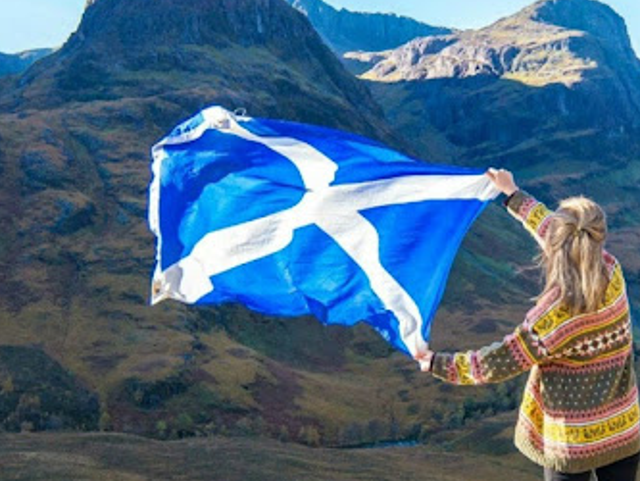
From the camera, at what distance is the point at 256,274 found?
9078 millimetres

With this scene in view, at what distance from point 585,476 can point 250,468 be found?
185 ft

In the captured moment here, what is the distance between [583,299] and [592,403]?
787 mm

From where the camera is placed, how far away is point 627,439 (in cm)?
571

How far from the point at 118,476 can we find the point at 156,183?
5067 cm

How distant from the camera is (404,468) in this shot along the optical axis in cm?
6676

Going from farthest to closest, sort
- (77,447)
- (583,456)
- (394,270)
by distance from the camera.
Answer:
(77,447) > (394,270) > (583,456)

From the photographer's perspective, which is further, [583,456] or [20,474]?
[20,474]

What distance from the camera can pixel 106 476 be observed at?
56.3 meters

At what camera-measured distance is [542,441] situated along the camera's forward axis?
5873mm

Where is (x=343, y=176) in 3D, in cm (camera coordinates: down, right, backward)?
(-71, 26, -938)

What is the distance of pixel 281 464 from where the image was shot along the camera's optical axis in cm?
6162

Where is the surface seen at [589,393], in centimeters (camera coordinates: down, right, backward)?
(106, 186, -569)

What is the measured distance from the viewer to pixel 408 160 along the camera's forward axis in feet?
30.6

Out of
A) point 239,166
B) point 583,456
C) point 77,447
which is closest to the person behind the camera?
point 583,456

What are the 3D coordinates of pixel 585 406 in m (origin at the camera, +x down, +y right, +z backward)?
(1.15, 1.83, -5.68)

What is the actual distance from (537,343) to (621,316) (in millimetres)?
659

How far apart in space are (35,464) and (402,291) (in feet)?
180

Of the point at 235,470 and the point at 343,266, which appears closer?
the point at 343,266

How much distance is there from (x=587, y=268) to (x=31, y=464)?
5773 centimetres

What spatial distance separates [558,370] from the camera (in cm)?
571

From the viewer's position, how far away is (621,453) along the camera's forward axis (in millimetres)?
5684

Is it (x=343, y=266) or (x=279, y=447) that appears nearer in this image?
(x=343, y=266)
